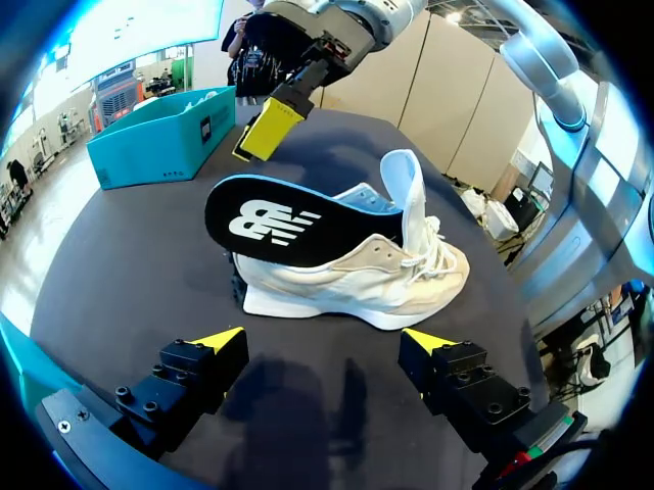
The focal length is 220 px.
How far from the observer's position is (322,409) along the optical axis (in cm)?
16.4

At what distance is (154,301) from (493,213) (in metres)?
2.532

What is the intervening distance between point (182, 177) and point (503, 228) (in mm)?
2447

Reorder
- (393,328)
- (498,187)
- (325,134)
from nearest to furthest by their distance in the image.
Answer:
(393,328) < (325,134) < (498,187)

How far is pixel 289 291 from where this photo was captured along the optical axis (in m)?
0.191

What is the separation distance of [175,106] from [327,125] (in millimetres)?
544

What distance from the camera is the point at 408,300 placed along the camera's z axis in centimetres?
20.2

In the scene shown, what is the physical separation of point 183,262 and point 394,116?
222.8 centimetres

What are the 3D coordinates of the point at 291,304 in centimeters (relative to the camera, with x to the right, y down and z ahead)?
(-3.4, 5.6, 21.1)

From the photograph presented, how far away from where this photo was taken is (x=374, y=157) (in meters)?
0.531

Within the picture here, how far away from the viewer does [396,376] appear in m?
0.194

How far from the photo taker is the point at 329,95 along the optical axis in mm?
1667

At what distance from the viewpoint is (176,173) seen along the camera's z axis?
335mm

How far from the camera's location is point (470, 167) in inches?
83.86

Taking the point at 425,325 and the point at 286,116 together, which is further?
the point at 425,325

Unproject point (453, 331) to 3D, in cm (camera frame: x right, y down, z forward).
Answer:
(17.1, 10.9, 23.7)

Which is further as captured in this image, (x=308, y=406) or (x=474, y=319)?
(x=474, y=319)

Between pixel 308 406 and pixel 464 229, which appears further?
pixel 464 229

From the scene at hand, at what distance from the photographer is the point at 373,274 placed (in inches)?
7.14

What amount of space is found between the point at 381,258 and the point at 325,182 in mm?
277

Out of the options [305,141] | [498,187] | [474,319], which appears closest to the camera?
[474,319]

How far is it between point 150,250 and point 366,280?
296mm

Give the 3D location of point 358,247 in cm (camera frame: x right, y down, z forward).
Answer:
(2.5, -0.1, 16.1)
